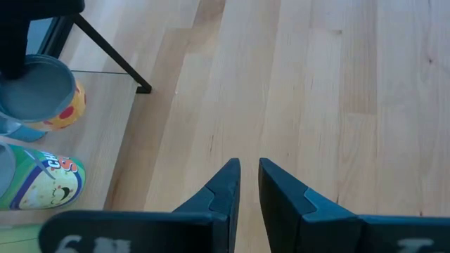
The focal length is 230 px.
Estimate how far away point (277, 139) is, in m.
0.304
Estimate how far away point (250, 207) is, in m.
0.283
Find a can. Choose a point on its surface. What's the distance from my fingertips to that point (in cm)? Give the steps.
Where the fingertips would meet: at (248, 168), depth ≈ 11.0 cm
Can: at (43, 178), depth ≈ 22.1 cm
Forward = object depth - fingertip depth = 22.1 - 11.0 = 11.1 cm
Right of the fingertips ≈ -19.1 cm
Down from the fingertips ≈ 3.0 cm
Straight-line distance = √(forward² + right² + down²) = √(11.1² + (-19.1)² + 3.0²) = 22.3 cm
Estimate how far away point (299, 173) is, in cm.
28.6
